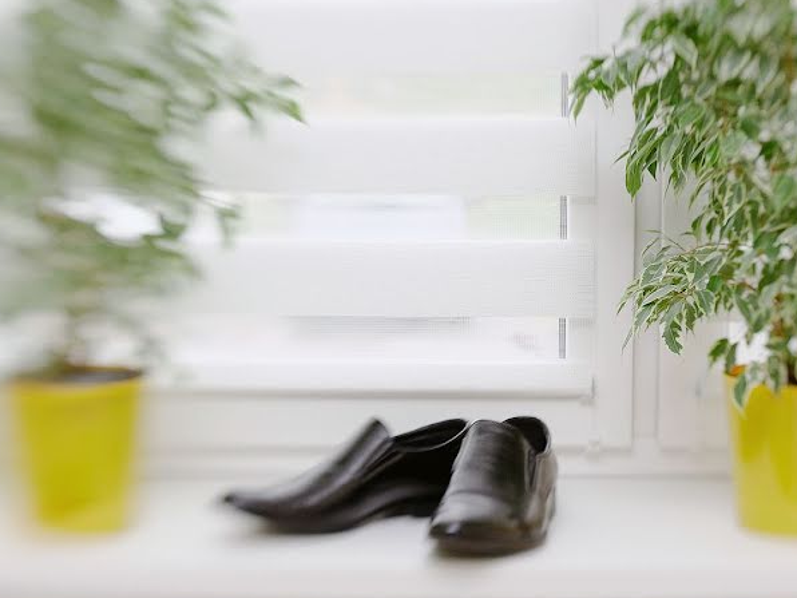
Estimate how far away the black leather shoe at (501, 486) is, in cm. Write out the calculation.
Opposite edges: (490, 419), (490, 557)
Real size parallel to the image plane ≈ 12.7 cm
Apparent size = 557 - 419 = 138 px
Focal length ≈ 890 px
Depth = focal length * real size / apparent size = 890 * 12.7 / 138 = 81.9 cm
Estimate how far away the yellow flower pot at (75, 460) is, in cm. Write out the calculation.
Opposite edges: (81, 366), (81, 533)
Real size parallel to the image plane ≈ 14.7 cm
Apparent size = 533 - 366 = 167 px
Depth = focal length * real size / apparent size = 890 * 14.7 / 167 = 78.3 cm
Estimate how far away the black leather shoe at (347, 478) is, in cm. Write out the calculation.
Opposite edges: (221, 501), (460, 449)
Real size parallel to the image plane ≈ 24.8 cm
Apparent size = sqrt((460 - 221)^2 + (501 - 449)^2) = 245 px
Depth = focal length * real size / apparent size = 890 * 24.8 / 245 = 90.1 cm
